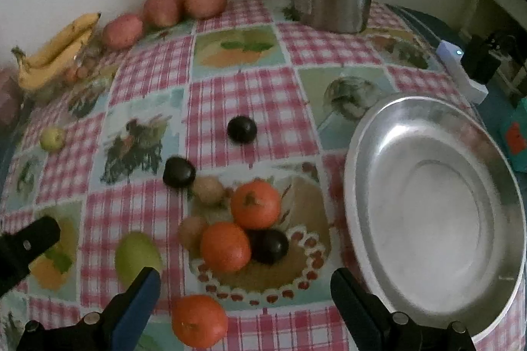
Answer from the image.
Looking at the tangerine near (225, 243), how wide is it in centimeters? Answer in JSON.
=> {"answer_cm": 3.3}
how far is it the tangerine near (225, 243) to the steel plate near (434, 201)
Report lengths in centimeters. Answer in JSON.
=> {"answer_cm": 19.1}
